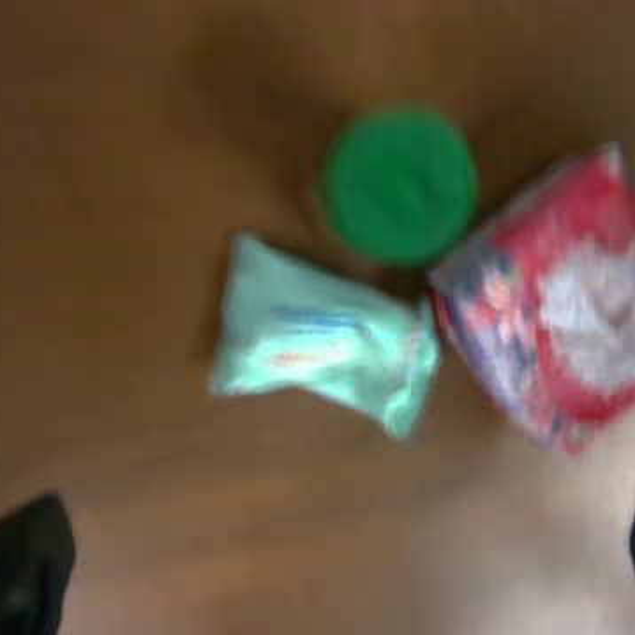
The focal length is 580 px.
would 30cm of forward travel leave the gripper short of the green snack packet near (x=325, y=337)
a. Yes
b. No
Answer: b
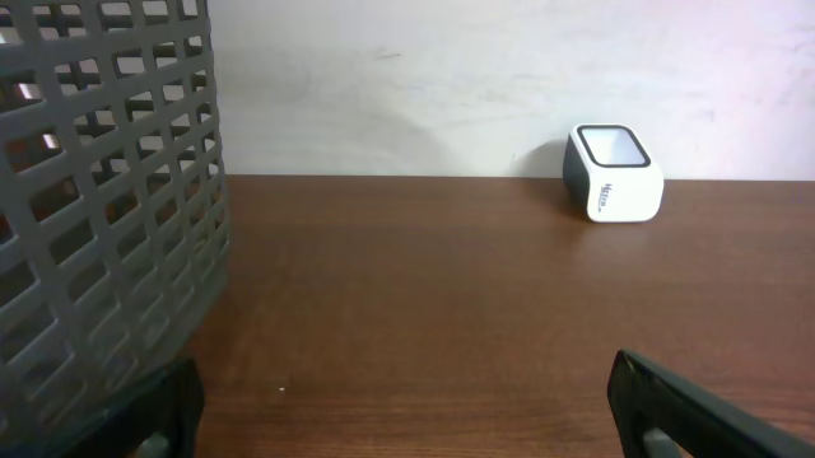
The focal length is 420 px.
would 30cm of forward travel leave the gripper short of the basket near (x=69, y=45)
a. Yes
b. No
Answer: b
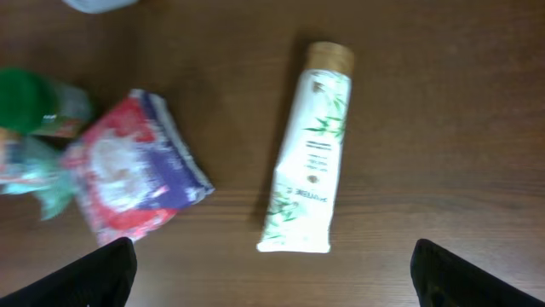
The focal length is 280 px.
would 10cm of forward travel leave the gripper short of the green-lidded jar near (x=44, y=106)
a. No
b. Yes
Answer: b
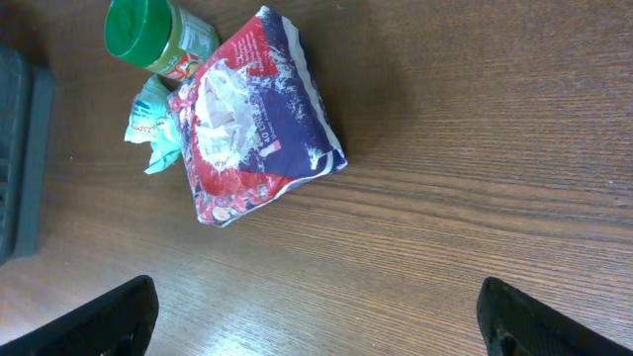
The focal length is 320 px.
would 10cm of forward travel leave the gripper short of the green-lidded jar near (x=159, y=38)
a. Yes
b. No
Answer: a
